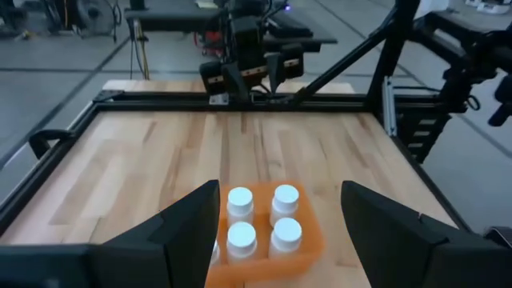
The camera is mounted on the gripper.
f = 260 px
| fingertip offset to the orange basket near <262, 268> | Left 0.6 centimeters, down 21.0 centimeters, forward 16.7 centimeters |
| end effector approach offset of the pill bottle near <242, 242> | 16.2 centimeters |
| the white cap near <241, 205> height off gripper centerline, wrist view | Down 14.5 centimeters |
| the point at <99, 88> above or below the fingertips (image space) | Above |
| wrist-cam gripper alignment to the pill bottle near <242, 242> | Left 3.0 centimeters, down 16.5 centimeters |
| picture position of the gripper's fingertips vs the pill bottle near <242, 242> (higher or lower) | Higher |
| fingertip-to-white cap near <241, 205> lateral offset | Left 3.5 centimeters |
